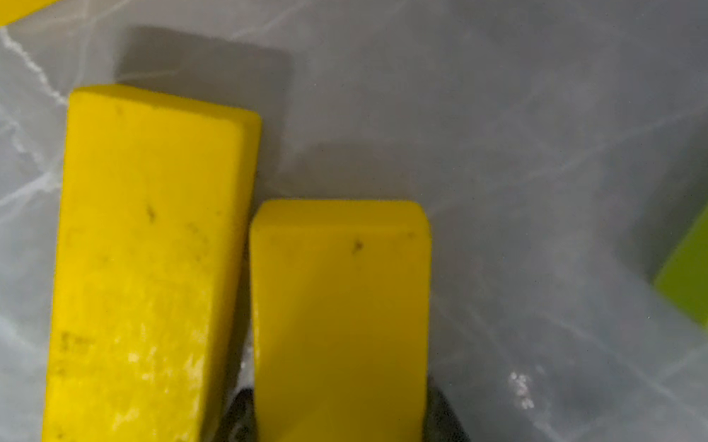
Q1. How far is point (488, 110) from where the picture was taken? Report lengths in centimeters. Format: JSON
A1. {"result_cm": 8.8}

Q2. how far point (141, 27) from point (116, 135)
Report lengths in centimeters. Format: JSON
A2. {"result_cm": 2.2}

Q3. Between point (382, 37) and point (245, 78), how far is it? Report lengths in centimeters. Format: JSON
A3. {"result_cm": 2.6}

Q4. I'd like to know the distance between point (598, 274) and point (488, 110). Report lengths in centimeters. Format: JSON
A4. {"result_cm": 3.7}

Q5. From where this photo was taken, how far away is point (598, 274)? Report lengths in centimeters. Format: JSON
A5. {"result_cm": 9.7}

